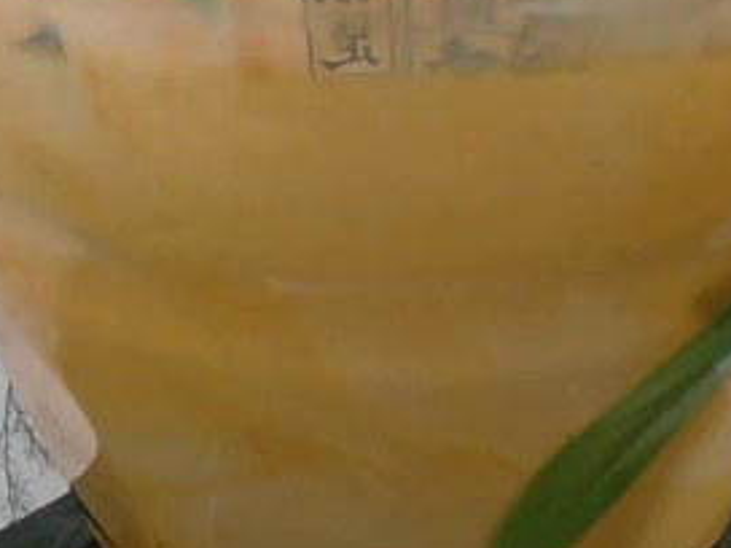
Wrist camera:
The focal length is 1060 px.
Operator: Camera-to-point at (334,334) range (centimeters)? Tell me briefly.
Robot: Depth: 6.4 cm.
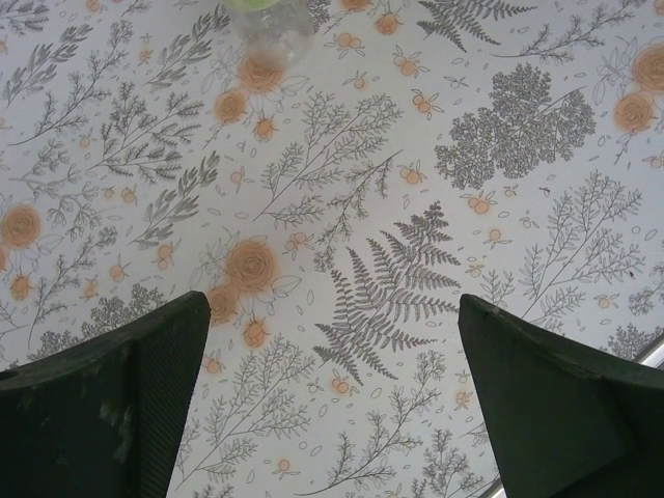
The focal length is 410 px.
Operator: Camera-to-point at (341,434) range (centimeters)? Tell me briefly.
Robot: Depth: 32.4 cm.
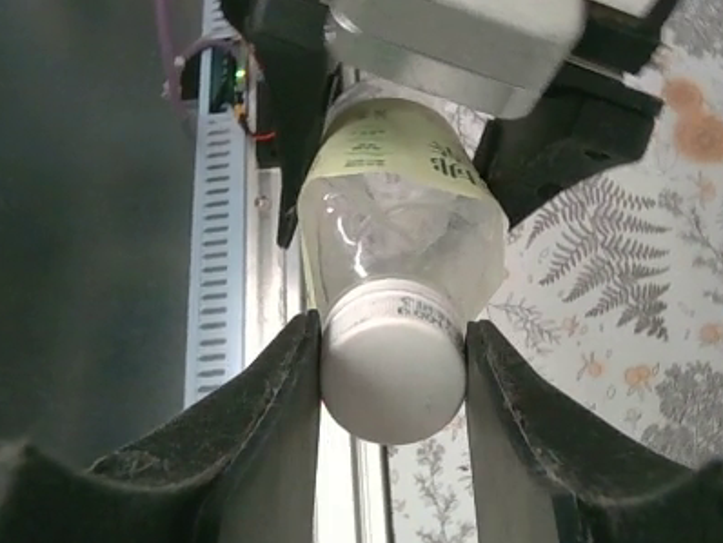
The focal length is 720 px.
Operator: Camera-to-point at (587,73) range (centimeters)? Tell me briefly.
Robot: Depth: 17.4 cm.
